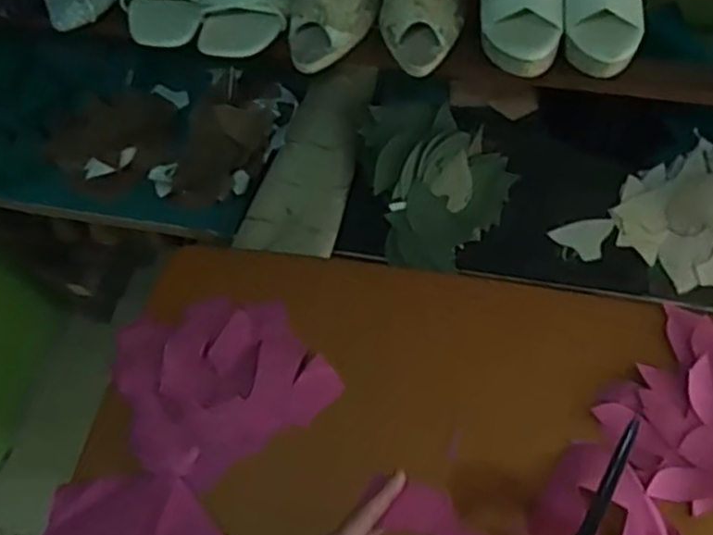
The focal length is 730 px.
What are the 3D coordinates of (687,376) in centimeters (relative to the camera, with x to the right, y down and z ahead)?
(33.9, 11.0, 72.8)

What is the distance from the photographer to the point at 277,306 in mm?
808

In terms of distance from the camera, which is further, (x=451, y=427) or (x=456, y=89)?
(x=456, y=89)

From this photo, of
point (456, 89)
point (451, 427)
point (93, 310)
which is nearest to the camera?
point (451, 427)

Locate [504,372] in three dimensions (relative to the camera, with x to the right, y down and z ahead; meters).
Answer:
(0.158, 0.110, 0.766)

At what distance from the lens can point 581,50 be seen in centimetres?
71.5

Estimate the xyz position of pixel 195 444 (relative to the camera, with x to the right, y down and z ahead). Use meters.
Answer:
(-0.161, 0.179, 0.756)

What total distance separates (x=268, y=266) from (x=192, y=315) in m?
0.098

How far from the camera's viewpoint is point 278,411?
2.516ft

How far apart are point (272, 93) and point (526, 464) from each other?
596 millimetres

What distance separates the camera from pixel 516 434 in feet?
2.407

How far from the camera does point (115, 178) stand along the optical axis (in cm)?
101.3

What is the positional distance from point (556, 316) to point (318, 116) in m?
0.389

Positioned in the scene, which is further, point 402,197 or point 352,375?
point 402,197

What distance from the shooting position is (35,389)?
148.1cm

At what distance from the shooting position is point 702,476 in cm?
69.1

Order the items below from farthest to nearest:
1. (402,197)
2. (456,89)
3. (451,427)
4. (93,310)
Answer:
(93,310) → (456,89) → (402,197) → (451,427)

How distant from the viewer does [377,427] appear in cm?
75.7

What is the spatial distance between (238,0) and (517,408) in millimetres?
512

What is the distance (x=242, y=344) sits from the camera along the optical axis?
79.2 cm

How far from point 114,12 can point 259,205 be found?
274 millimetres

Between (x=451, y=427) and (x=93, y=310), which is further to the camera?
(x=93, y=310)

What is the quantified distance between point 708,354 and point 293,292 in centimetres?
44.1
